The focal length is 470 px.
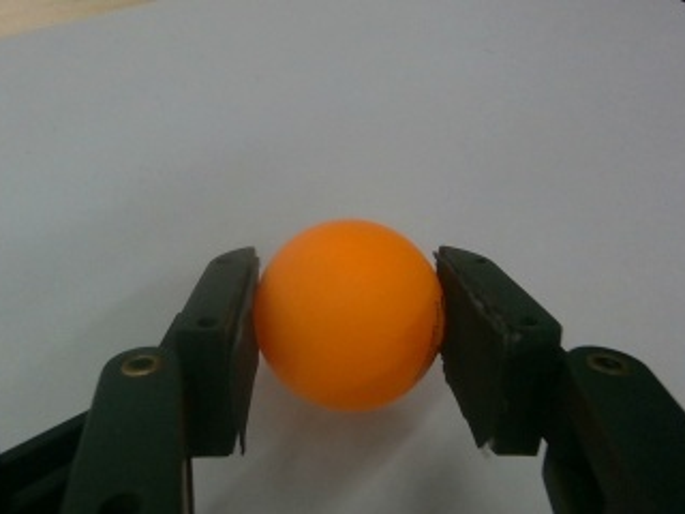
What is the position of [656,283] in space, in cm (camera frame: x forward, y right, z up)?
(16.5, 10.5, -0.9)

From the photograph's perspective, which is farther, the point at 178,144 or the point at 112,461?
the point at 178,144

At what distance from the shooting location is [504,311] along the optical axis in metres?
0.073

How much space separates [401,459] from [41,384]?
3.61 inches

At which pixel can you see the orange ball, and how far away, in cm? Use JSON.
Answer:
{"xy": [345, 315], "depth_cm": 7.2}

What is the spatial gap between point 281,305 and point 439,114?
0.150 m

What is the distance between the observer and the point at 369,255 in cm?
7.4

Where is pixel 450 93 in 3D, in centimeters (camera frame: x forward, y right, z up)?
(21.1, 4.7, 7.3)

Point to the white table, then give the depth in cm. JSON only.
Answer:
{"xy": [65, 161], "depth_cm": 15.1}

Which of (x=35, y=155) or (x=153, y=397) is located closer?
(x=153, y=397)

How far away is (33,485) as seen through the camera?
2.29 inches

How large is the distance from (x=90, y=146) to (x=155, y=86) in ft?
0.132

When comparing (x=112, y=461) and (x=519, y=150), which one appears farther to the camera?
(x=519, y=150)

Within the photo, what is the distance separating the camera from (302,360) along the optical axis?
76mm

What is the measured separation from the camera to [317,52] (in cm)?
21.3

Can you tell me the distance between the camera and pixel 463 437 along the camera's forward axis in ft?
0.402

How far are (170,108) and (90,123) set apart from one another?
0.097ft

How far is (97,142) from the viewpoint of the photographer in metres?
0.158

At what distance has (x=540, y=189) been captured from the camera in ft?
0.600
